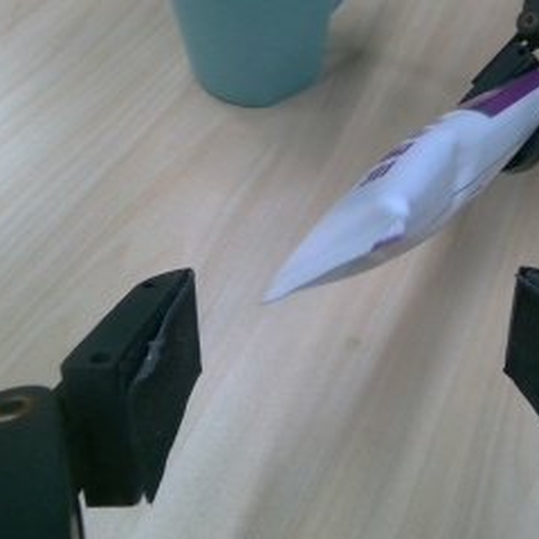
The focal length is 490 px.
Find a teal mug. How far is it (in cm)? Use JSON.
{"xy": [252, 39], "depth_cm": 21.7}
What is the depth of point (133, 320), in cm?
7.8
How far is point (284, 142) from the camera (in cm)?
25.0
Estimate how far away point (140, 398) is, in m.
0.07
